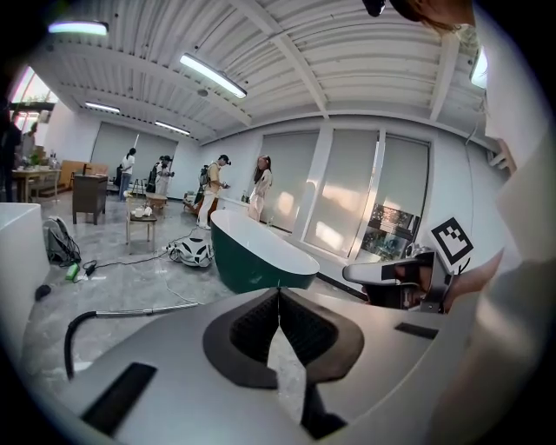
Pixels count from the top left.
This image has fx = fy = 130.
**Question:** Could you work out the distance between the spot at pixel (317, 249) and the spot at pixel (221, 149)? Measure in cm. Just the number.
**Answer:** 450.8

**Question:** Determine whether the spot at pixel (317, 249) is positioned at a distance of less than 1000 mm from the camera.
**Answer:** nope

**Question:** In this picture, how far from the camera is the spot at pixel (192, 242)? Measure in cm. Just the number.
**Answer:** 144.1

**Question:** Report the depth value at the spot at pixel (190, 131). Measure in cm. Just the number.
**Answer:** 382.7

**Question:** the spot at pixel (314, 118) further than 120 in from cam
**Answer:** nope

